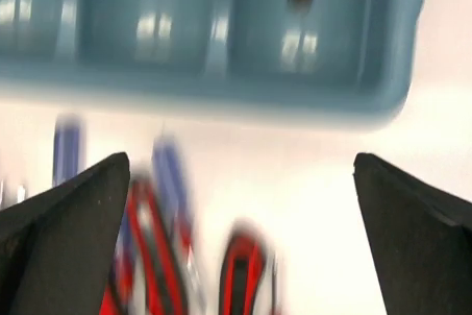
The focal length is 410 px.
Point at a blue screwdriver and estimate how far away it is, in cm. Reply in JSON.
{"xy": [168, 168], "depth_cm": 37.1}
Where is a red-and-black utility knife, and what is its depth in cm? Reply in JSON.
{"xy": [244, 265], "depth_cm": 37.0}
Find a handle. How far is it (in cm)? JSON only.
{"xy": [168, 307], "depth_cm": 37.8}
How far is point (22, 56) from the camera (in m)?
0.292
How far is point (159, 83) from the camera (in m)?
0.285
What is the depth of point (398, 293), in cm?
10.7
